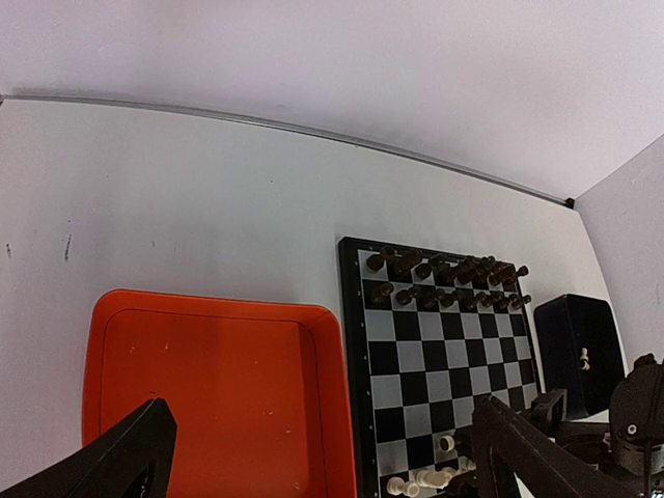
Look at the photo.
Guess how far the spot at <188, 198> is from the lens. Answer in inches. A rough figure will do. About 13 inches from the camera.
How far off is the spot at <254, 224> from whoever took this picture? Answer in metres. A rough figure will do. 0.35 metres.
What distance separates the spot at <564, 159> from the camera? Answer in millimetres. Roughly 584 millimetres.
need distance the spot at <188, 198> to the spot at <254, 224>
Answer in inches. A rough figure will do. It comes to 3 inches.
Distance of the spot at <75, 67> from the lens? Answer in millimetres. About 311 millimetres.
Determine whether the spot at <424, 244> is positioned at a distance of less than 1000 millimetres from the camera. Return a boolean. true
